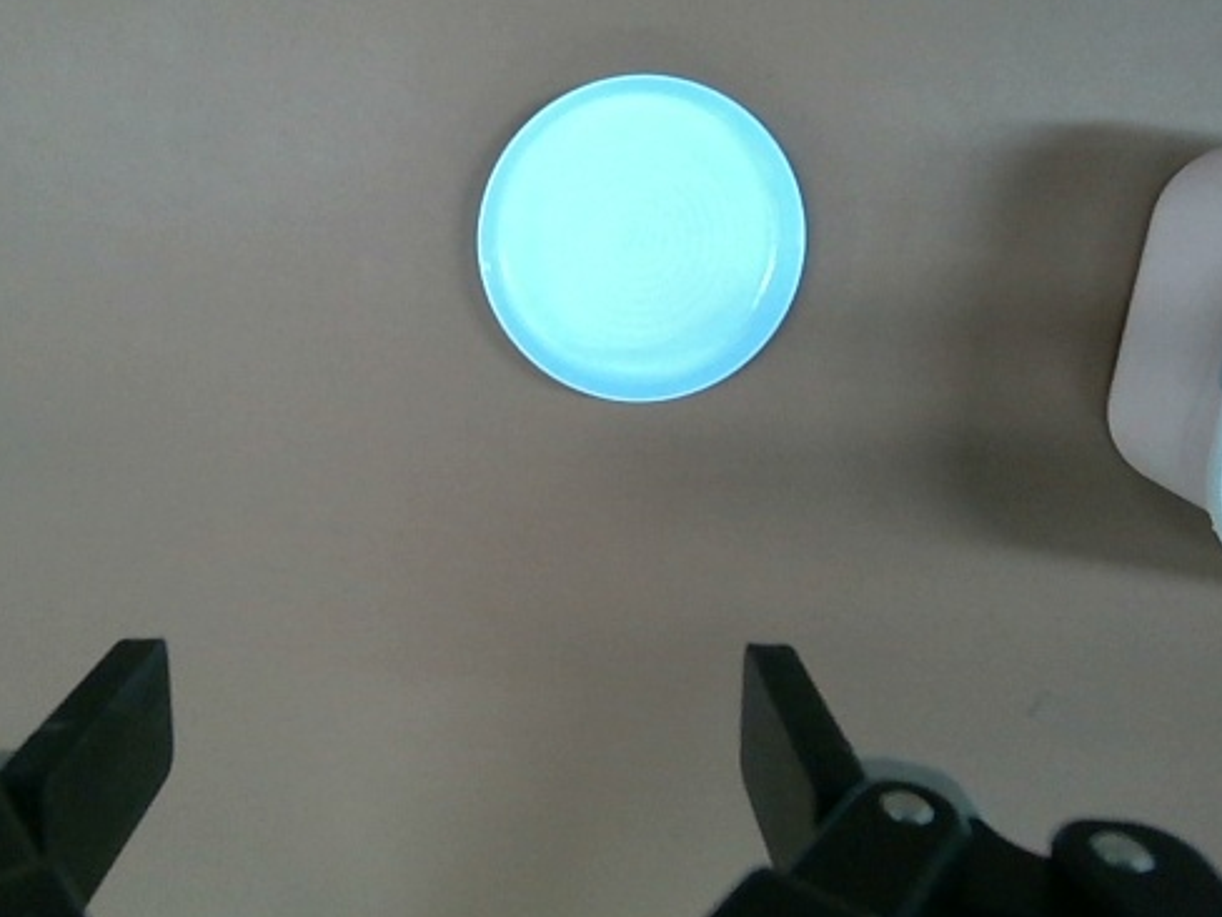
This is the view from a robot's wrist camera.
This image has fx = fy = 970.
Q: The light blue plate less wide than 10 centimetres? Reply YES or NO.
A: NO
Q: What's the depth to the light blue plate in cm?
A: about 56.3 centimetres
